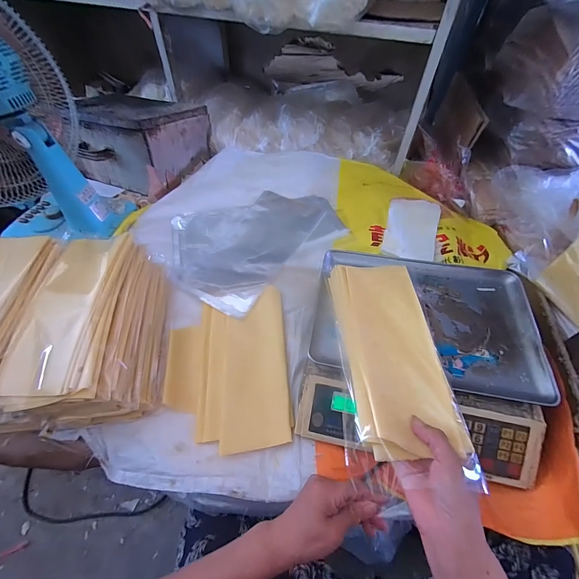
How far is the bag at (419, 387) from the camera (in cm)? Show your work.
Opposite edges: (393, 265), (480, 491)
True span ≈ 33.3 cm
Span in the image = √((480 - 393)² + (491 - 265)²) = 242 px
Focal length ≈ 300 px
Distance = focal length · true span / span in the image = 300 · 33.3 / 242 = 41.3 cm
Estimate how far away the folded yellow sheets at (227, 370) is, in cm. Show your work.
Opposite edges: (269, 286), (268, 448)
True span ≈ 28.1 cm
Span in the image = √((269 - 268)² + (448 - 286)²) = 162 px
Distance = focal length · true span / span in the image = 300 · 28.1 / 162 = 52.0 cm
